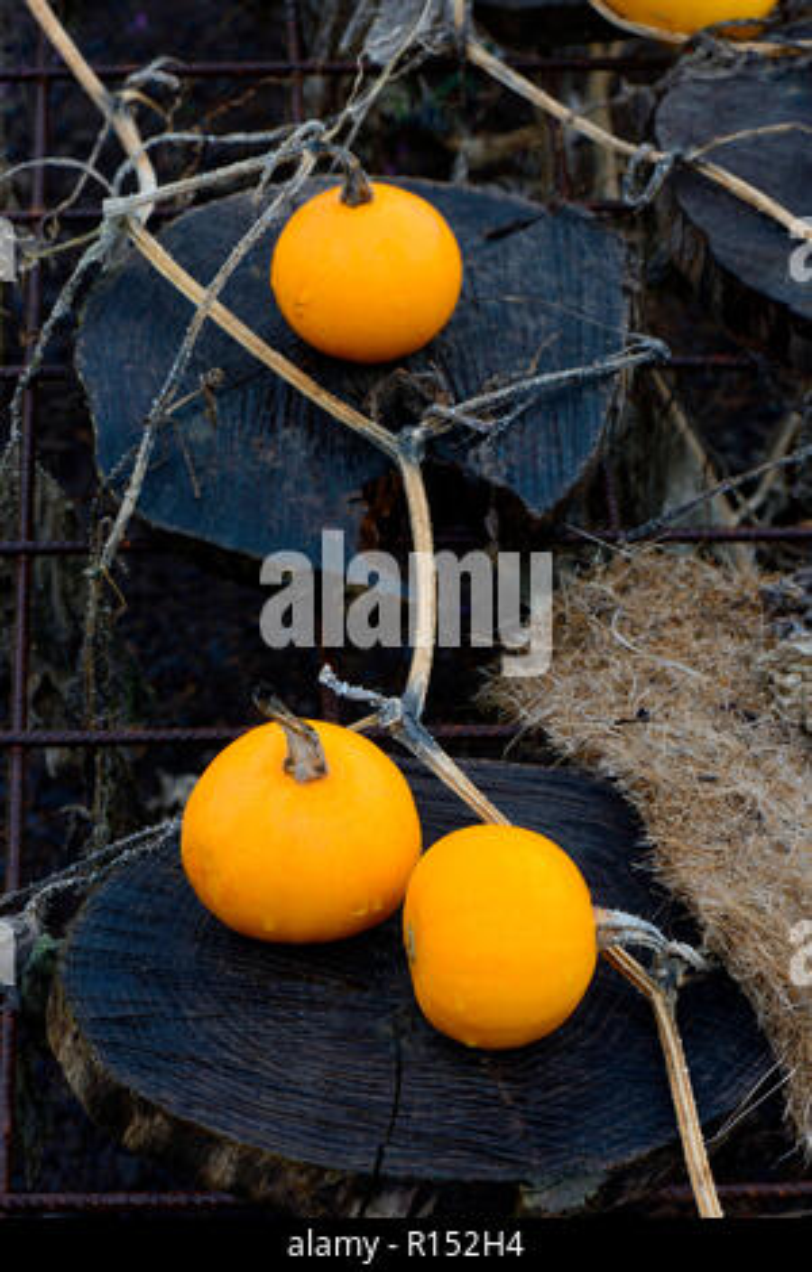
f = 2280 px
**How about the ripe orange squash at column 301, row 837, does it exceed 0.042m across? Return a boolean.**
True

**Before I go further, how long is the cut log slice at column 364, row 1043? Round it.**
0.25m.

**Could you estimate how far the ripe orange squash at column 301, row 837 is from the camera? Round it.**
0.83m.

